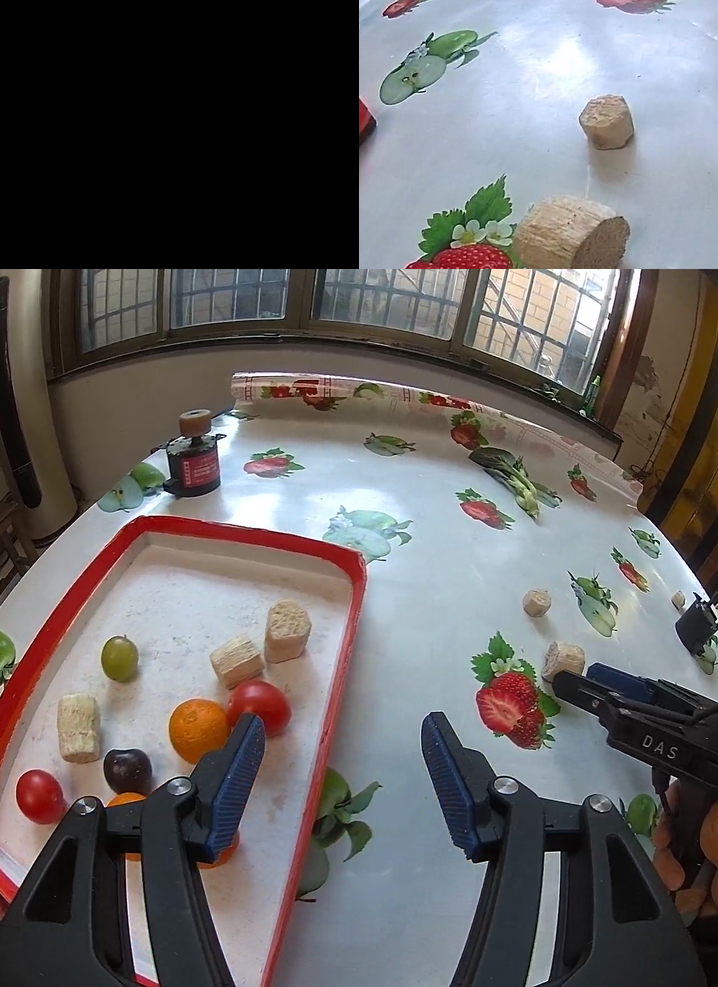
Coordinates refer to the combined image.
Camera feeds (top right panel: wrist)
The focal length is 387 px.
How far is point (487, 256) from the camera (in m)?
0.167
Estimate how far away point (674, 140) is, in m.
0.178
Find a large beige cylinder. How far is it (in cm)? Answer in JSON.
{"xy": [574, 250], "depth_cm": 12.5}
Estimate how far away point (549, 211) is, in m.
0.136
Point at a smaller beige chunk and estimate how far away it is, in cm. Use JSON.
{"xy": [607, 121], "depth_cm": 17.2}
